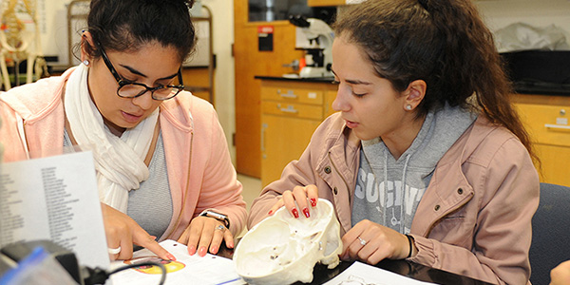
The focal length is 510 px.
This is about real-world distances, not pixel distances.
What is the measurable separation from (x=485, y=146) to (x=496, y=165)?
2.2 inches

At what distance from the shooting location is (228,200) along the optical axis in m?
1.41

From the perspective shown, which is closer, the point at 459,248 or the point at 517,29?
the point at 459,248

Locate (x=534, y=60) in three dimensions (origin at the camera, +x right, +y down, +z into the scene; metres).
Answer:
(1.46, -0.48, 3.02)

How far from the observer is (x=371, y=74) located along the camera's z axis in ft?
3.74

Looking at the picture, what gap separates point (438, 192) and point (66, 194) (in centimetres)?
82

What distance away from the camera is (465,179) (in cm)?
108

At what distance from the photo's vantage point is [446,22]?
44.3 inches

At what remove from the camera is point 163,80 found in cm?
118

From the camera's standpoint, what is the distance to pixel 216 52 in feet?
16.0

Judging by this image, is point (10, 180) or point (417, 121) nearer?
point (10, 180)

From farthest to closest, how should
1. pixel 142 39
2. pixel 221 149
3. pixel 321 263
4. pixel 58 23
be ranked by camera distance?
pixel 58 23, pixel 221 149, pixel 142 39, pixel 321 263

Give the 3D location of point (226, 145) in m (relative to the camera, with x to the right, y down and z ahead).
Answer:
(-0.17, 0.01, 1.45)

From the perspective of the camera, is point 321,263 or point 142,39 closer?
point 321,263

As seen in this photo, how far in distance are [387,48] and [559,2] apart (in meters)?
2.45

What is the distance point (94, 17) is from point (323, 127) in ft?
2.04

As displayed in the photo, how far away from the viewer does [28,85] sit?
127cm

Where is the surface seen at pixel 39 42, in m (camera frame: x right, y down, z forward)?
(-1.85, -0.75, 3.87)

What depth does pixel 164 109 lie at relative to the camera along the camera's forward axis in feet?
4.53

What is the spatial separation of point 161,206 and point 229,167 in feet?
0.76

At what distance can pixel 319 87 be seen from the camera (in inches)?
135

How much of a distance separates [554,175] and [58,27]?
4034 millimetres

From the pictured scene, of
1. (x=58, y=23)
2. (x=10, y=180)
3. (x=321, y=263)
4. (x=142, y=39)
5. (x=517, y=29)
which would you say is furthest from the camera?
(x=58, y=23)
